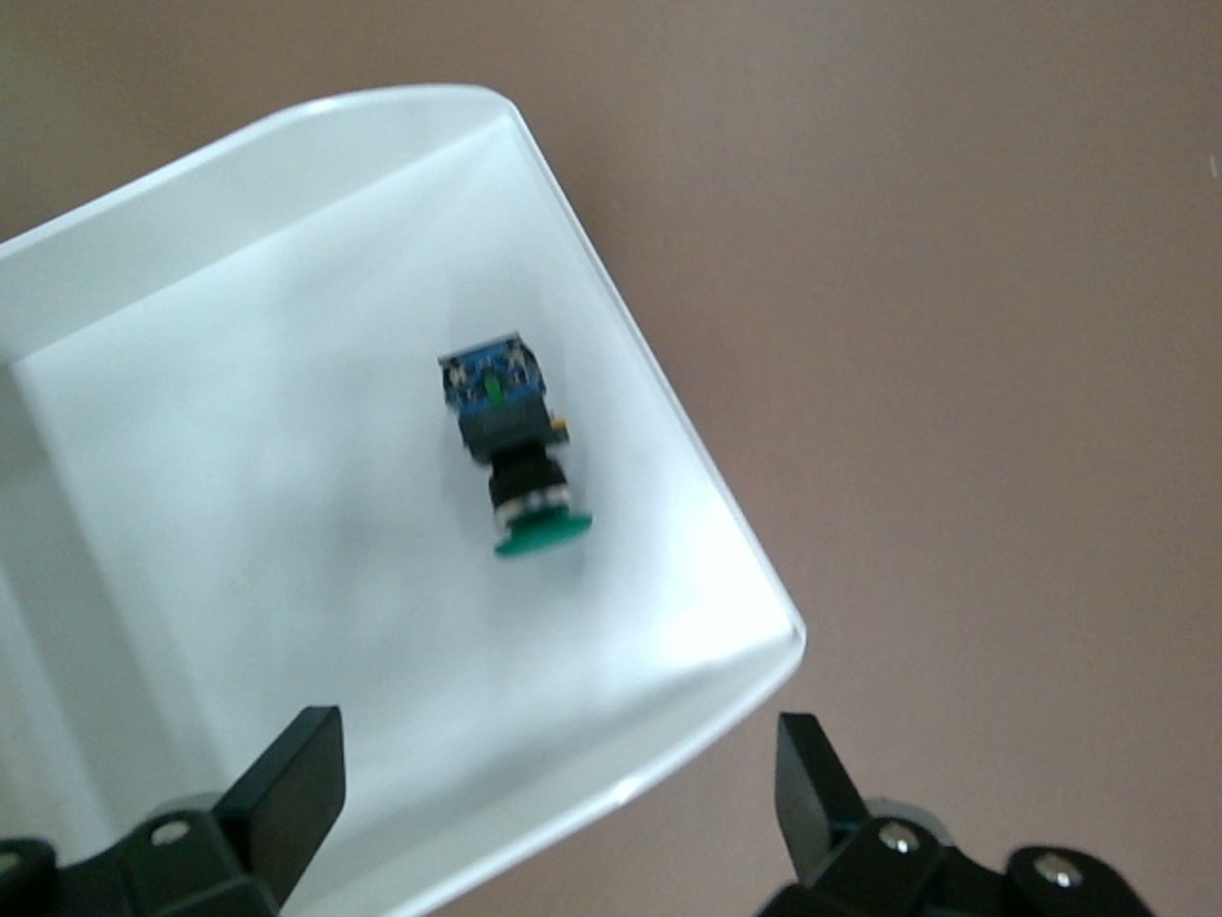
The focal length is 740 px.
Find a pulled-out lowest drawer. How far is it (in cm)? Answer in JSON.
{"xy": [231, 480], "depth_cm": 32.0}
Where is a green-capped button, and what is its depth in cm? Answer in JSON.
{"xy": [512, 453], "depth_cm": 29.0}
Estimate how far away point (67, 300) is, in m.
0.301
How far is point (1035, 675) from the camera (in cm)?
34.8
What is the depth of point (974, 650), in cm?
35.0
